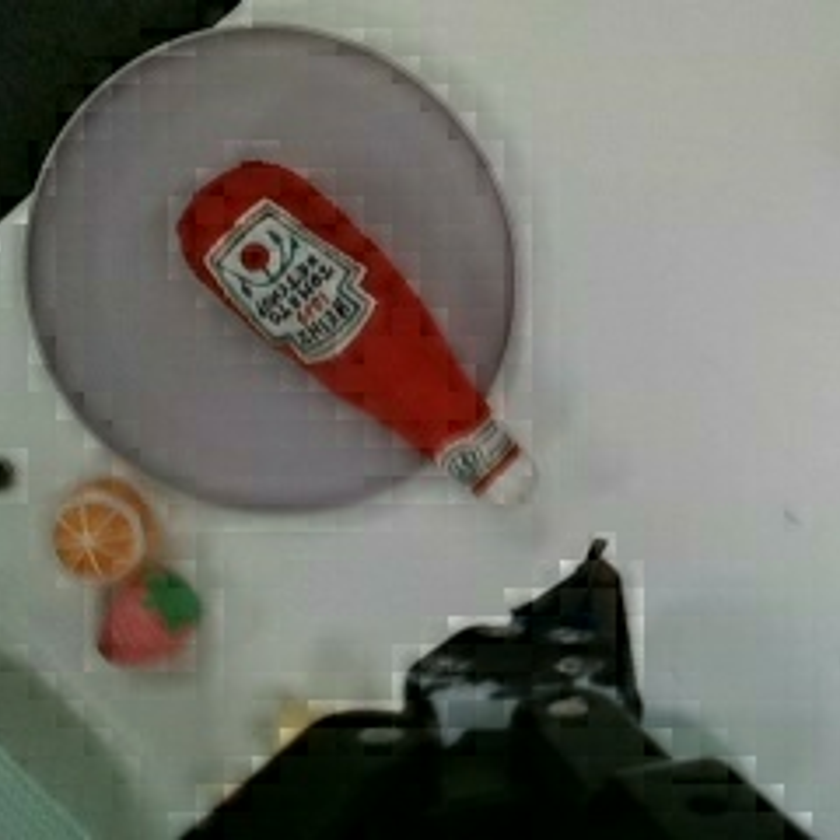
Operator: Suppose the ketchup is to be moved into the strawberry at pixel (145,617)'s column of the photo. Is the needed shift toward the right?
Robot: No
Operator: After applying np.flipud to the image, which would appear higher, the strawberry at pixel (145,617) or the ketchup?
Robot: The strawberry
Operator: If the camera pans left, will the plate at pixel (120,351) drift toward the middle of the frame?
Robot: Yes
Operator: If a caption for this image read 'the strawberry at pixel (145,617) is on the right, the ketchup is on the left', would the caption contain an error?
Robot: Yes
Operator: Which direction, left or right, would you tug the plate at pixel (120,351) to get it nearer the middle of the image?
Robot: Right
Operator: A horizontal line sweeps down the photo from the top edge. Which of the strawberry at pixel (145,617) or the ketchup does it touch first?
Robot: The ketchup
